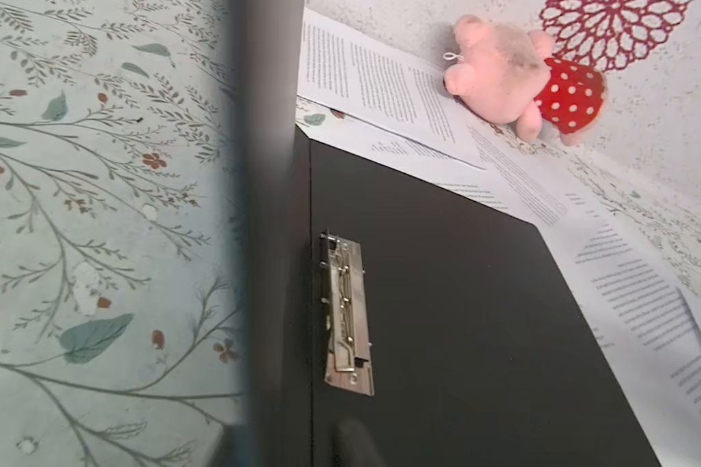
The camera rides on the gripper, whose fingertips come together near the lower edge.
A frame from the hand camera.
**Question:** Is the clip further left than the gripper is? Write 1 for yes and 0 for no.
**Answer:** 0

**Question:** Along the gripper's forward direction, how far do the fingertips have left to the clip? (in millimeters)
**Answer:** 137

